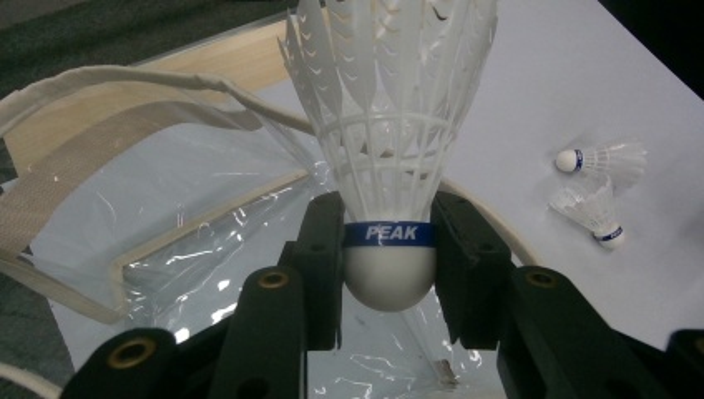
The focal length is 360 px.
Which is at less depth: the spot at 30,137 or the spot at 284,330?
The spot at 284,330, it seems.
From this vantage point, how far off is the spot at 52,27?
116.0 centimetres, roughly.
Determine whether the spot at 35,118 or the spot at 404,49 is closer to the camera.
The spot at 404,49, it seems.
What is the Euclidean distance between the spot at 30,137 and the spot at 52,27?
~115.3 centimetres
how far away is the spot at 256,90 from the camera in this shot
40.1 centimetres or so.
Please report the distance between the lens and the spot at 572,268.
Depth: 38.5 centimetres.
